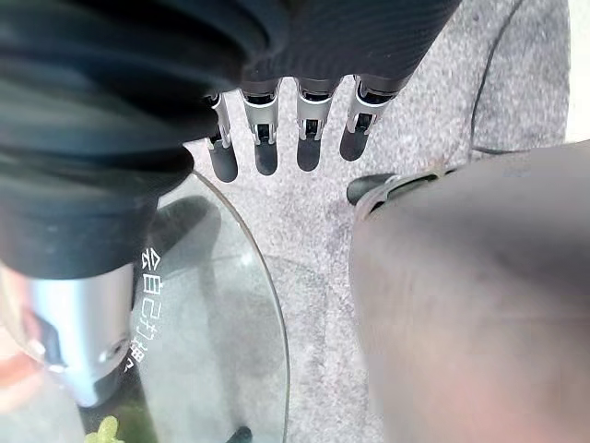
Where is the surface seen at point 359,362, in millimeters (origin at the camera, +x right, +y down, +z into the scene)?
(184, 297, 696)

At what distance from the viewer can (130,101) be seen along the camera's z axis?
44 mm

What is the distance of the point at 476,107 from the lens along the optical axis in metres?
0.568

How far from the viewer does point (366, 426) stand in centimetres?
71.2

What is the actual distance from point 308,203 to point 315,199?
19mm

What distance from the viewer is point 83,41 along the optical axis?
0.113 feet

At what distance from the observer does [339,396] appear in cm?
71.9

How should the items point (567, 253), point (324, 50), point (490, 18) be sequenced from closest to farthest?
point (324, 50), point (567, 253), point (490, 18)

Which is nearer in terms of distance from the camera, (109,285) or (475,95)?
(109,285)

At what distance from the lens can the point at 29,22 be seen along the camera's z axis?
0.034 meters

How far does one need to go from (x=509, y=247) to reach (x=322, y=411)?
76.8cm

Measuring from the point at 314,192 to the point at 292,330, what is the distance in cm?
34.4

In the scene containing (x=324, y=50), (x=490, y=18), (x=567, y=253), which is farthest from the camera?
(x=490, y=18)

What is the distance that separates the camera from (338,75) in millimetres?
75

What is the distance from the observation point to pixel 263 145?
152mm

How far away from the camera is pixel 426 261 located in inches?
5.01

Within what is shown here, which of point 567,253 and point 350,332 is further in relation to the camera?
point 350,332

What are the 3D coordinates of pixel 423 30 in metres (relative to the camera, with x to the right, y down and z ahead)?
(0.030, -0.043, 0.061)

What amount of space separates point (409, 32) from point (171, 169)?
0.185ft

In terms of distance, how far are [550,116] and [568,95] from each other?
0.155 feet

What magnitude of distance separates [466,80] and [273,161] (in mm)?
602

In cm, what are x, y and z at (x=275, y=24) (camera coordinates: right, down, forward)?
(-0.1, -3.7, 5.2)

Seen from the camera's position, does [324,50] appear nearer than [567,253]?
Yes
